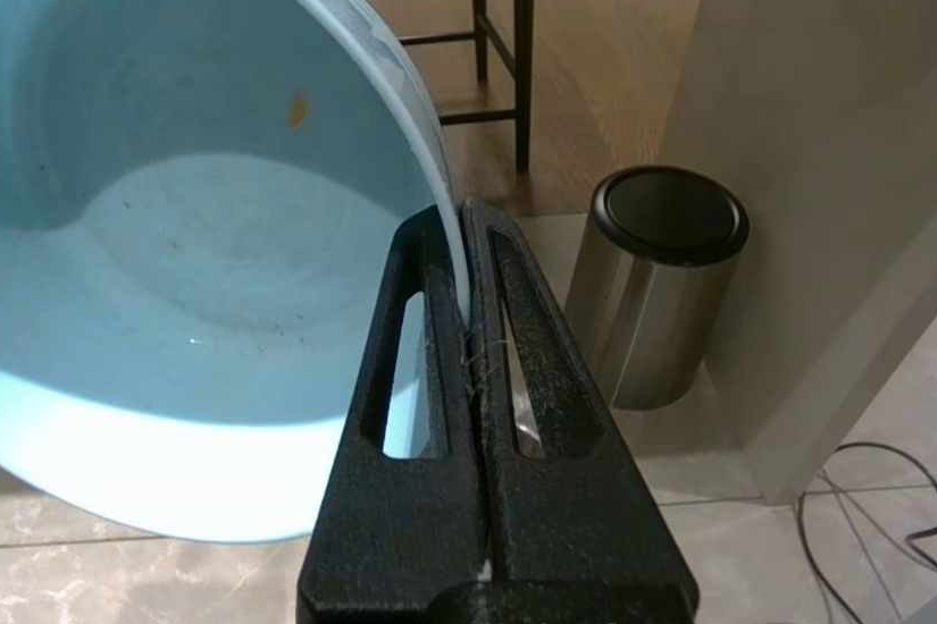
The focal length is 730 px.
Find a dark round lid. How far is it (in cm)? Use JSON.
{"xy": [669, 216], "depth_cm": 97.3}
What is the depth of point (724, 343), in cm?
109.0
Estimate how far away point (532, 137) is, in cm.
166.4
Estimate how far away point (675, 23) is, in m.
2.047
